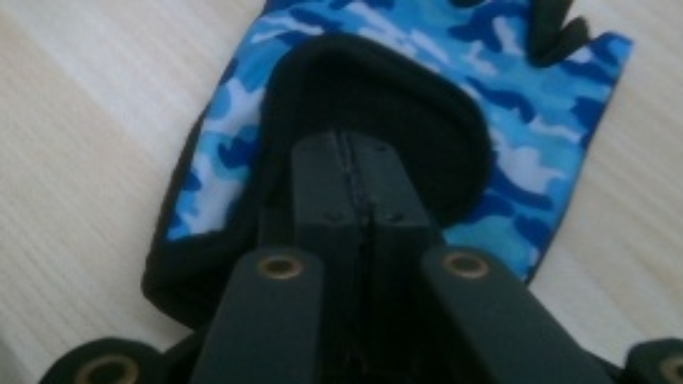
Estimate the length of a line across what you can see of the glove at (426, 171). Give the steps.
Real size ≈ 7.6 cm
Opposite edges: (229, 63), (550, 239)
Apparent size = √((550 − 229)² + (239 − 63)²) = 366 px
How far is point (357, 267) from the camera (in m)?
0.077
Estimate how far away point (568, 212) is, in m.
0.133
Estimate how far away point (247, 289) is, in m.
0.064
